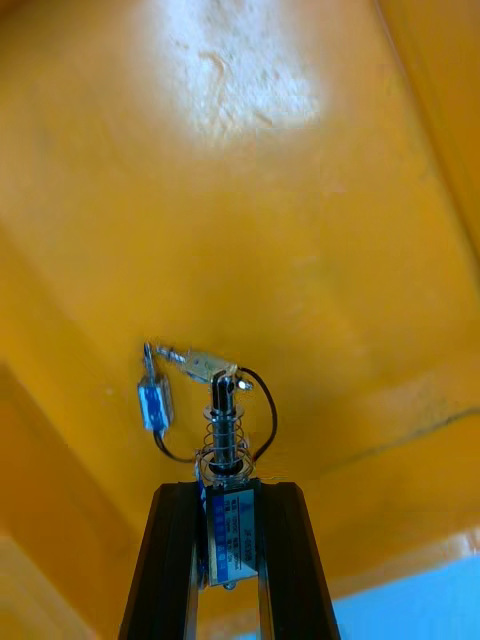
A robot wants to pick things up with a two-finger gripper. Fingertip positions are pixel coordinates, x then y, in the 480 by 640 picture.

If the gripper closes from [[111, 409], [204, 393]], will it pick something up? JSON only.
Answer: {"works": true}

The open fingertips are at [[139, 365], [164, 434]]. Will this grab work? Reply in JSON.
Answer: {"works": true}

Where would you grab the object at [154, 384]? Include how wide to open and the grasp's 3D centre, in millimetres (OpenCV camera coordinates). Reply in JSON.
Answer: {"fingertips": [[125, 401], [187, 394]], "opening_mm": 38, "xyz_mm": [-45, 53, 236]}

